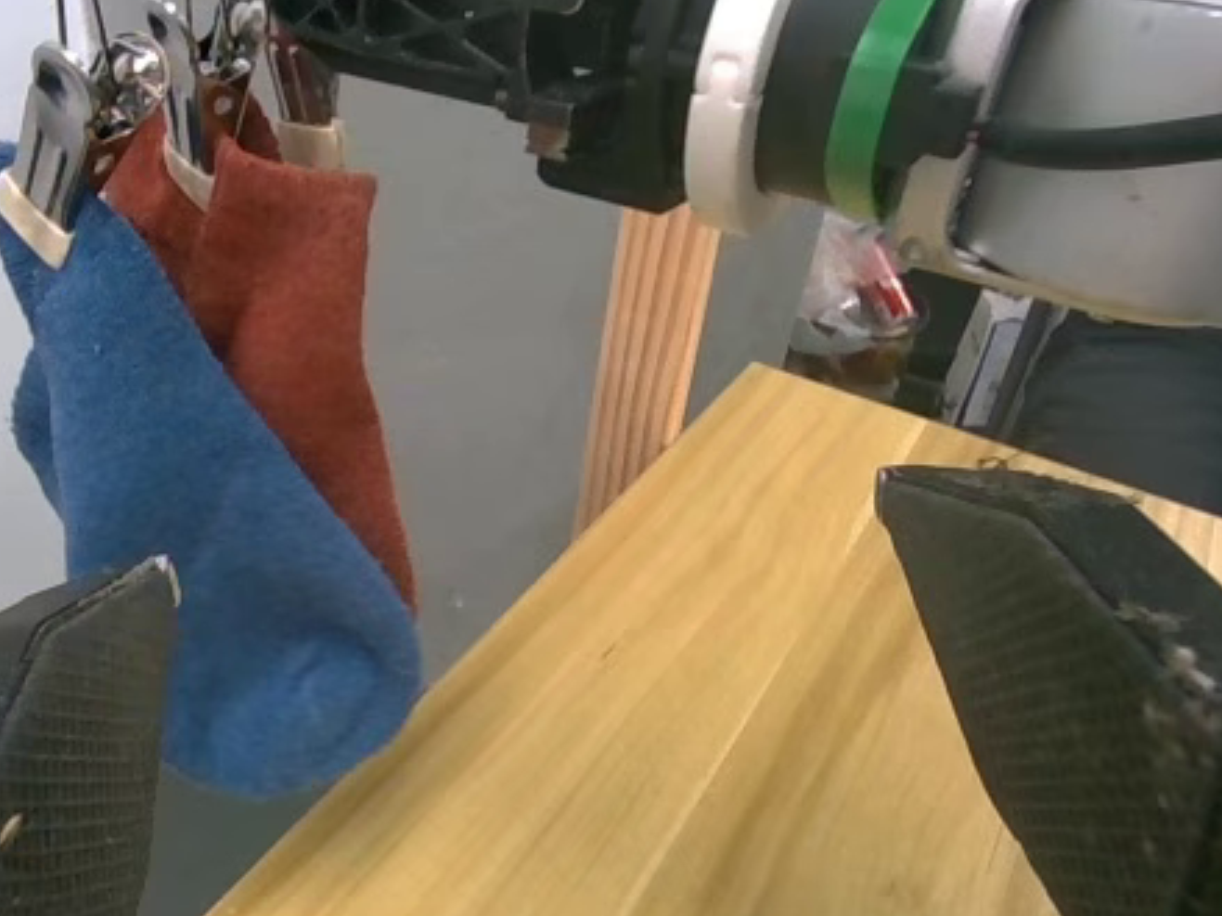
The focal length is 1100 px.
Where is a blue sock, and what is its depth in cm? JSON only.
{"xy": [151, 455], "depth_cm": 23.3}
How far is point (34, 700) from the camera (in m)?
0.075
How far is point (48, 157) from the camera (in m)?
0.213
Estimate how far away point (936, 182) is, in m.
0.182
